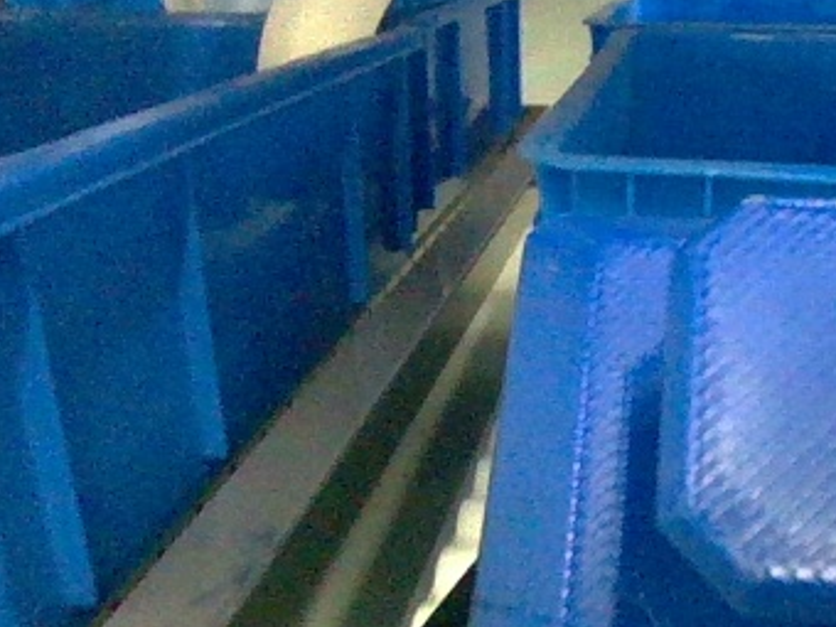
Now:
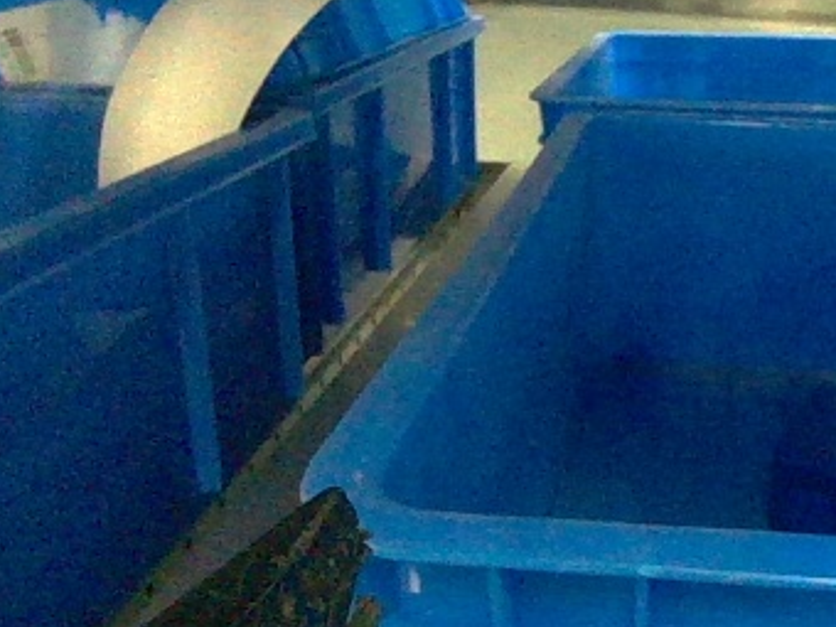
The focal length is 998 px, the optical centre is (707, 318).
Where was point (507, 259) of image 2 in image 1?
[597, 90]
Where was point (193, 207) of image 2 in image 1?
[353, 83]
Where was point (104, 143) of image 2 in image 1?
[263, 52]
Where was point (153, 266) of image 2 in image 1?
[332, 120]
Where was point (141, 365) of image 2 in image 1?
[324, 190]
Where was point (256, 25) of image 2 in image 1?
out of view
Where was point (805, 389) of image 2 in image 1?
hidden
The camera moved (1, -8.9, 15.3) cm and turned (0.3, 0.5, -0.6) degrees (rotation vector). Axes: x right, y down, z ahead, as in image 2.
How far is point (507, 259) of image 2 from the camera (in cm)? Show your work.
Match in image 1: (597, 90)
Lens distortion: small
With the camera's turn undone = (597, 90) rotated by (-0.3, -0.5, 0.6) degrees = (591, 94)
Disparity in y = 94 - 259 = -165 px
Pixels from centre = 94 - 318 = -224 px
Depth = (focal length × move down - pixels from centre × move ahead) / disparity = (998 × (-8.9) - (-224) × 15.3) / (-165) = (-8882.2 - (-3427.2)) / (-165) = -5455 / (-165) = 33.1 cm
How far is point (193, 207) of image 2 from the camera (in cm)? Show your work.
Match in image 1: (353, 83)
Lens distortion: small
With the camera's turn undone = (353, 83) rotated by (-0.3, -0.5, 0.6) degrees = (346, 84)
Disparity in x = 346 - 193 = 153 px
Pixels from centre = 346 - 707 = -361 px
Depth = (focal length × move right - pixels from centre × move ahead) / disparity = (998 × 1 - (-361) × 15.3) / 153 = (998 - (-5523.3)) / 153 = 6521.3 / 153 = 42.6 cm
